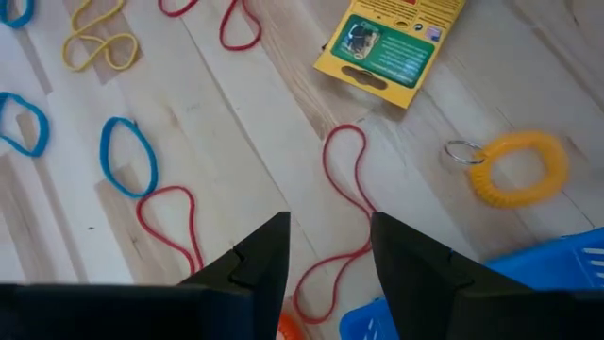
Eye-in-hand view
Q: Identify the yellow coil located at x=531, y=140 and give its position relative to the camera as x, y, z in millimeters, using the axes x right, y down, z forward.
A: 143, -20, 190
